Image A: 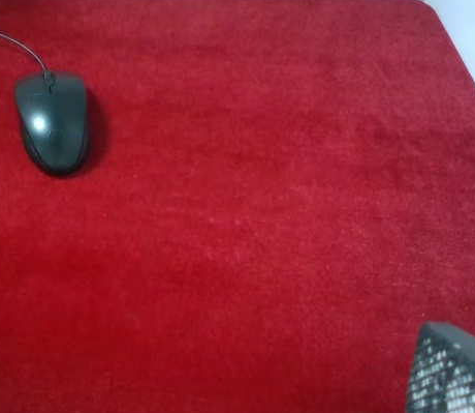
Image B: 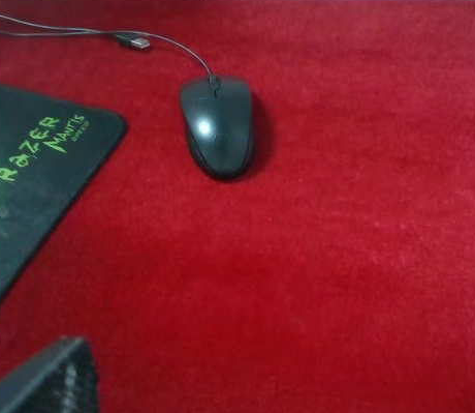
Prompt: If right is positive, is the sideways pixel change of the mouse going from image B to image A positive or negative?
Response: Negative.

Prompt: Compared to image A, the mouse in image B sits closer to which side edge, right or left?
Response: Right.

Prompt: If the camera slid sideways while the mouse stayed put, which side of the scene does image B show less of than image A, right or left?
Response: Right.

